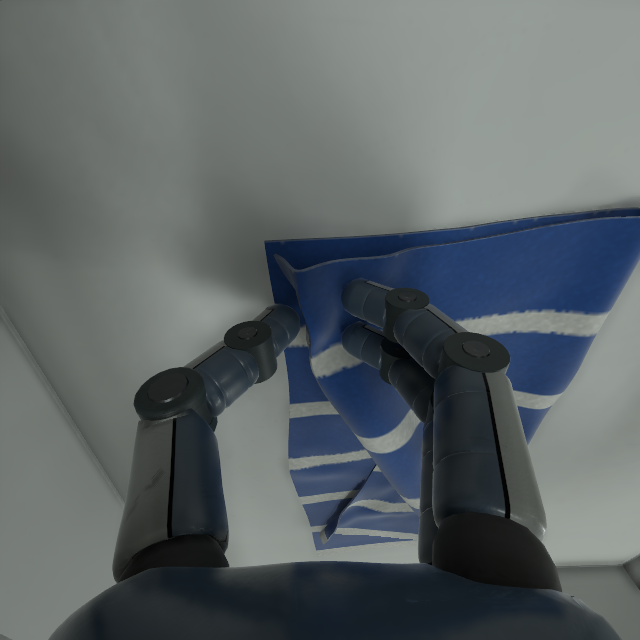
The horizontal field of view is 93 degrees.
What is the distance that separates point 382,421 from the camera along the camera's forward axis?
0.140m

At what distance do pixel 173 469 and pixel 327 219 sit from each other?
90 millimetres

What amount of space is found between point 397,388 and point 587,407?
0.156m

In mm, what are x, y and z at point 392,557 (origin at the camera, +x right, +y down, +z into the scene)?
(71, 233, 299)

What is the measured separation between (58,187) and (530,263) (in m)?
0.173

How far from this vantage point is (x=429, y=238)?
115 mm

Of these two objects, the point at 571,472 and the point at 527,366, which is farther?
the point at 571,472

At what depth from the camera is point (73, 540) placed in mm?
173

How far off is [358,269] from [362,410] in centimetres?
6.3

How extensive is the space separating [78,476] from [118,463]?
0.068 ft

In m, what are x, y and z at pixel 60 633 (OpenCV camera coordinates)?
(-0.032, 0.038, 0.037)

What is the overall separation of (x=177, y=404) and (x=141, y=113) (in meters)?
0.086

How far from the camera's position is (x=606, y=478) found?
227mm

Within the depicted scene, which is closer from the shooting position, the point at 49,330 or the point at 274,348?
the point at 274,348

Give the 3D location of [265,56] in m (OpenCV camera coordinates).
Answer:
(-0.015, -0.074, 0.085)

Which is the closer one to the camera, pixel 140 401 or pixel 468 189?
pixel 140 401

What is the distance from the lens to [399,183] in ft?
0.346

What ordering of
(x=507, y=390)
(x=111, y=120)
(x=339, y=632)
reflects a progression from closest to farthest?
(x=339, y=632) < (x=507, y=390) < (x=111, y=120)

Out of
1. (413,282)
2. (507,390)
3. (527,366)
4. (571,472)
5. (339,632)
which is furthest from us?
(571,472)

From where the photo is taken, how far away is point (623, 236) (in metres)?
0.110

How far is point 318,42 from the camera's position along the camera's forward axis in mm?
84

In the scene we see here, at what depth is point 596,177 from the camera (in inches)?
4.20

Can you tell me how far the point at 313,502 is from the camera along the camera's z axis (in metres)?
0.228
